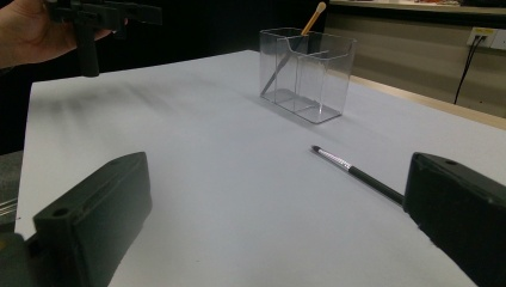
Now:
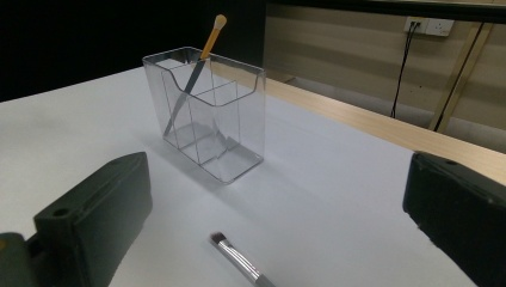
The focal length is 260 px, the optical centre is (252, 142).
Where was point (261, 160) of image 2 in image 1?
[340, 114]
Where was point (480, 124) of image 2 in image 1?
out of view
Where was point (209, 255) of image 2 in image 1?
[311, 157]
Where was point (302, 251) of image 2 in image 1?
[380, 162]
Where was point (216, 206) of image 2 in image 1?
[311, 135]
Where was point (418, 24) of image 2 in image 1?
[483, 38]
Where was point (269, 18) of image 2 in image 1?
[327, 29]
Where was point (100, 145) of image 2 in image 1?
[214, 97]
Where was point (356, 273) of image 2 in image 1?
hidden
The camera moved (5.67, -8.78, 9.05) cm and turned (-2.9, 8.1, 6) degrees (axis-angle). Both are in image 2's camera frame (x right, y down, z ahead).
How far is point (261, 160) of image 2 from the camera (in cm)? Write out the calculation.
Same point in image 1: (340, 114)
Lens distortion: small
Corrected for the turn = (340, 114) rotated by (2.9, -8.1, -6) degrees = (297, 95)
Disparity in y = 95 - 160 = -65 px
Pixels from centre = 95 - 142 = -47 px
Depth = (focal length * move down - pixels from centre * move ahead) / disparity = (260 * (-8.78) - (-47) * 9.05) / (-65) = (-2282.8 - (-425.35)) / (-65) = -1857.45 / (-65) = 28.6 cm
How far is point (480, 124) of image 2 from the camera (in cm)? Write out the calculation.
Same point in image 1: out of view, so can't triangulate
Depth by eye ≈ 119.6 cm
